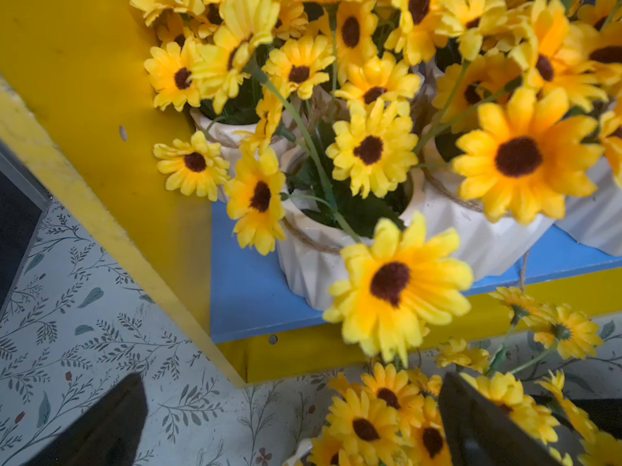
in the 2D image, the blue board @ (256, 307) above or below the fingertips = above
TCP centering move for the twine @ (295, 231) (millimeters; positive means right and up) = (+2, +9)
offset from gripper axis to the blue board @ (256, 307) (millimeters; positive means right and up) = (-24, -59)
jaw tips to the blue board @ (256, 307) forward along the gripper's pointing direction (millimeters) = 98
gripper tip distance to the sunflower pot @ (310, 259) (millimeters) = 75
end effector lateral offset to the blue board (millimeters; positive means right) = -24
